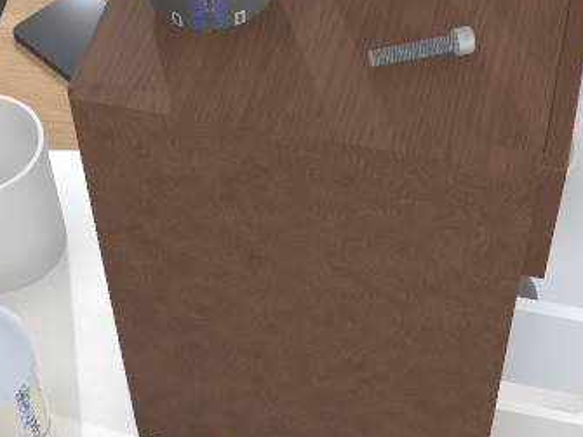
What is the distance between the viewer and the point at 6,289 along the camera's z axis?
0.94m

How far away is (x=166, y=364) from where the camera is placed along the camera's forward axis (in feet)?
2.59

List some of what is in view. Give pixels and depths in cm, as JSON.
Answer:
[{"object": "bolt", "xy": [427, 47], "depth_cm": 63.6}]

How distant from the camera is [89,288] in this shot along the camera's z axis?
939 millimetres

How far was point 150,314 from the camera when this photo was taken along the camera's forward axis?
75.2 centimetres

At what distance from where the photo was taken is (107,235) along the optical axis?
706 millimetres

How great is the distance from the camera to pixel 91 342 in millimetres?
910

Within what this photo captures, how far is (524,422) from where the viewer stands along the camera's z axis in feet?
2.57

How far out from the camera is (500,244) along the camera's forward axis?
63.8cm
